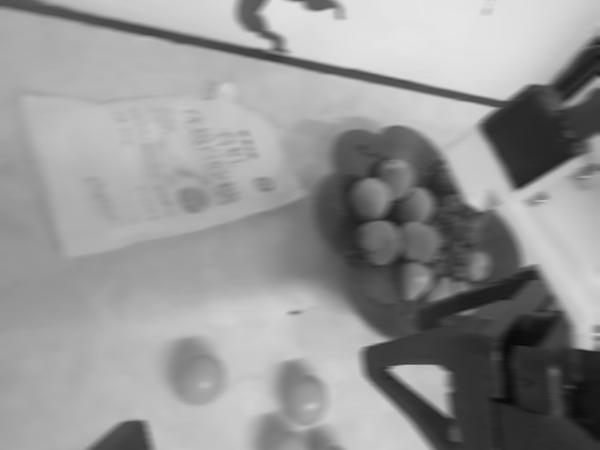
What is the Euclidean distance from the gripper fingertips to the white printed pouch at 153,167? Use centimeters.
The gap between the jaw tips and the white printed pouch at 153,167 is about 31.3 centimetres.

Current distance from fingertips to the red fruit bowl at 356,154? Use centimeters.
Measured at the fingertips, my distance to the red fruit bowl at 356,154 is 35.6 centimetres.

